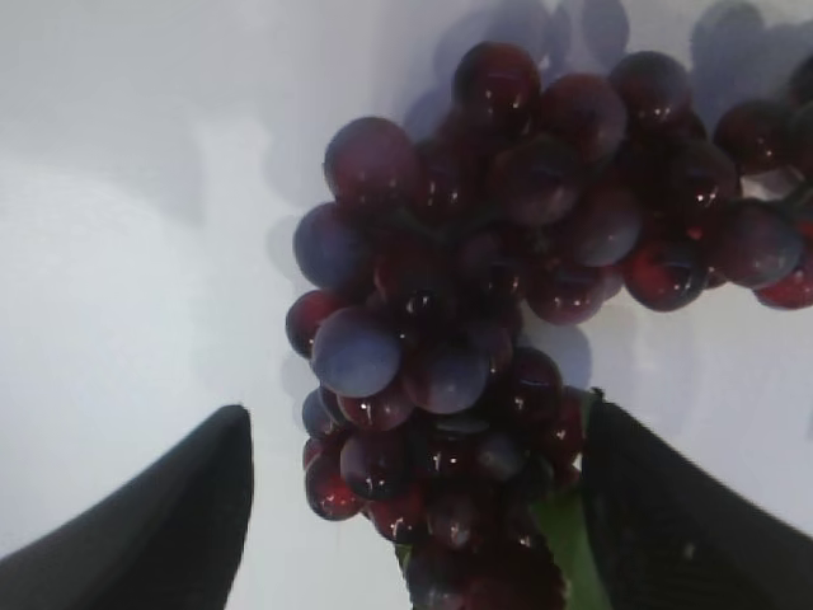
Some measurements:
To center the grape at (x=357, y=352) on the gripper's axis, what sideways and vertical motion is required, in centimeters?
left: 1.2 cm, up: 1.8 cm
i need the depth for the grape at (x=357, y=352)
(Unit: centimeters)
approximately 11.9 cm
